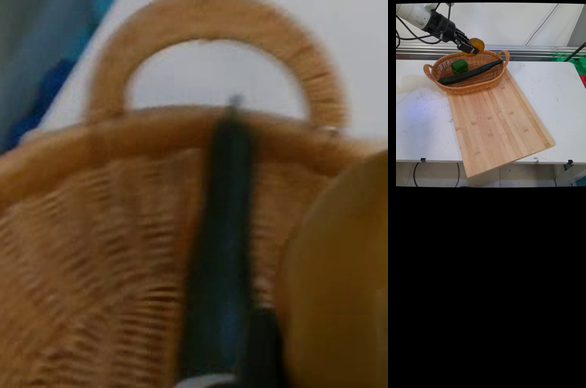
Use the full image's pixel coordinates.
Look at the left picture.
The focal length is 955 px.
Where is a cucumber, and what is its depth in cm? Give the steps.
Location: (222, 252)
Endpoints: (196, 238), (251, 243)
Size in pixels = √((251 - 196)² + (243 - 238)²) = 55 px
True size ≈ 2.2 cm
Distance = focal length · true size / size in pixels = 955 · 2.2 / 55 = 38.2 cm
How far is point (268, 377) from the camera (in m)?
0.150
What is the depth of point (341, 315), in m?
0.151
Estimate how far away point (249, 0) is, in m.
0.378
